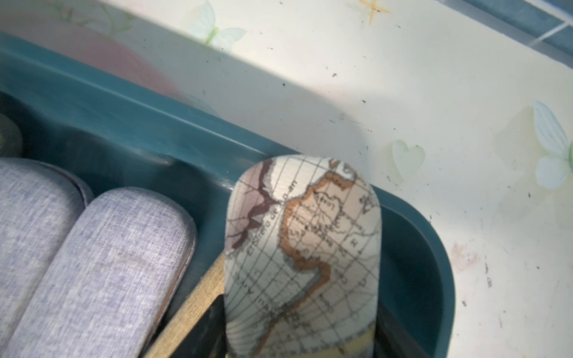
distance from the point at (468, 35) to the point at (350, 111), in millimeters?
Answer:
154
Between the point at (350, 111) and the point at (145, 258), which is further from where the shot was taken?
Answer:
point at (350, 111)
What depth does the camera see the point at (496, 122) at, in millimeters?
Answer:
203
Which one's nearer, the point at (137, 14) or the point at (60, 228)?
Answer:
point at (60, 228)
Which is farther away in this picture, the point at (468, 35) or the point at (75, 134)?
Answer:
point at (468, 35)
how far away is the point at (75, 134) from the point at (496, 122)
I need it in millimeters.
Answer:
366
